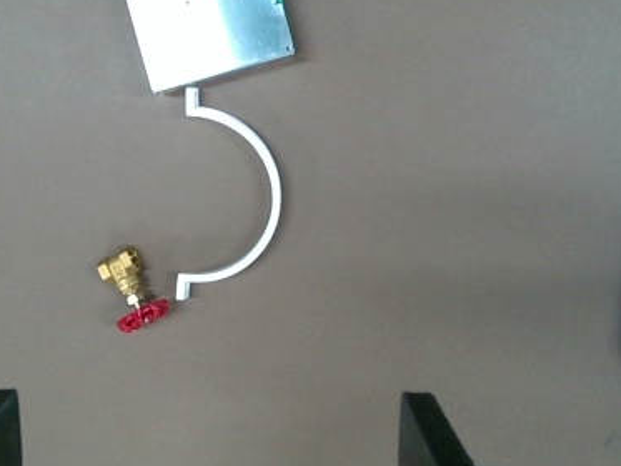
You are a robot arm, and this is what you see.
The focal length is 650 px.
Prompt: Which is farther out, the spot at pixel (42,308) or the spot at pixel (262,25)?
Response: The spot at pixel (42,308) is farther.

Prompt: Work out how far the spot at pixel (84,450) is from the camera's viewpoint. No need to be exact.
Response: 653 mm, roughly.

Prompt: Less than 1300 mm from the camera: is that where the spot at pixel (488,252) is?
Response: yes

Prompt: Could you check if the spot at pixel (130,155) is closer to the camera than 300 mm?
Response: no

Prompt: Please compute the straight-line distance between the spot at pixel (42,308) and the spot at pixel (488,252). No need to be exact.
Response: About 434 mm apart.

Prompt: For the log: distance between the spot at pixel (387,450) and the spot at pixel (558,30)? No need to be exact.
Response: Roughly 424 mm.

Prompt: Say whether the spot at pixel (558,30) is located less than 450 mm from the camera that shot this.
Response: no

